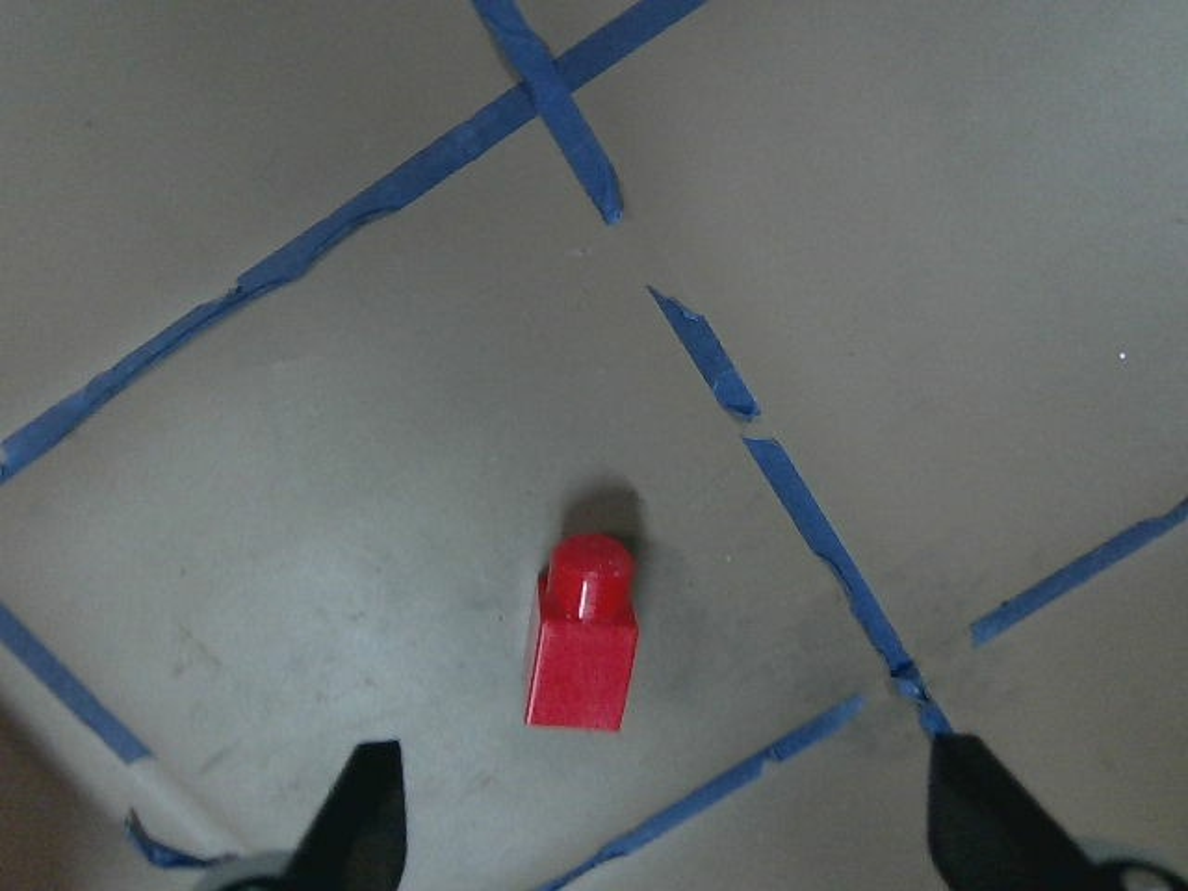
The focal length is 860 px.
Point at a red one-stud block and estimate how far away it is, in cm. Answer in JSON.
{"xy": [583, 617], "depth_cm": 25.8}
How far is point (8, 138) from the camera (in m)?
0.227
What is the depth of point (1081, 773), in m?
0.329
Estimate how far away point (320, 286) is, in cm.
24.7
